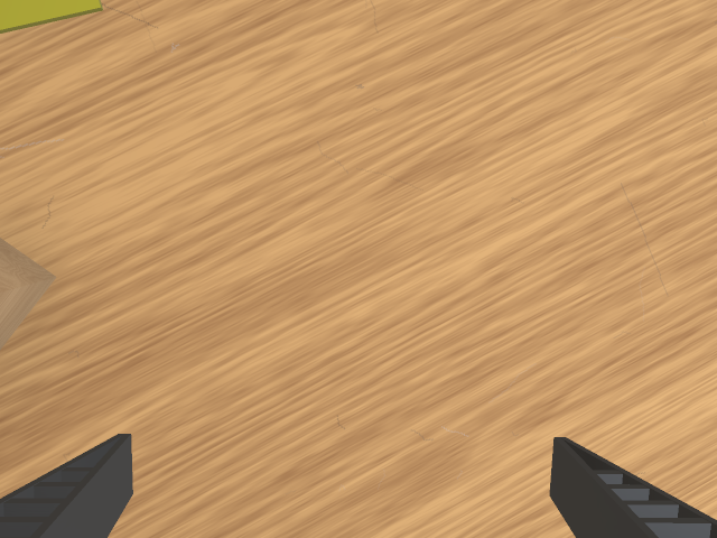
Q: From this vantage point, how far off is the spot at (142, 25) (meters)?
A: 0.235
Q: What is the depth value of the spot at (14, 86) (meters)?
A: 0.231
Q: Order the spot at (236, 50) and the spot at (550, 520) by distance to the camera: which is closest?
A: spot at (236, 50)
